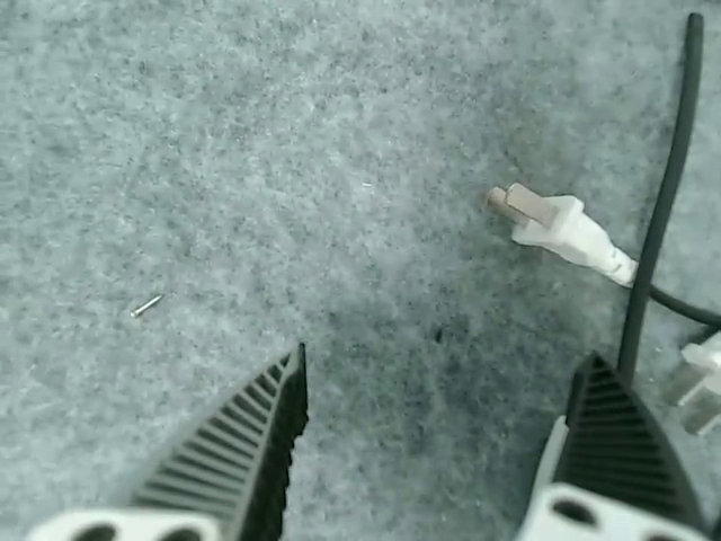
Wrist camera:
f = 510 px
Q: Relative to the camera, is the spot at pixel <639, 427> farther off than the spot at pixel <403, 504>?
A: No
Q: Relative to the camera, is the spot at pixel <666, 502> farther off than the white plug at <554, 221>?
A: No
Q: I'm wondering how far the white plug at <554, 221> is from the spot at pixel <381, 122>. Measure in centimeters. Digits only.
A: 6.0
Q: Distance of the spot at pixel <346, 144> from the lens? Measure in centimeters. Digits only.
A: 15.7
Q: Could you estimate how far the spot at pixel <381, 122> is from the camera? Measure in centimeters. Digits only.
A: 15.9
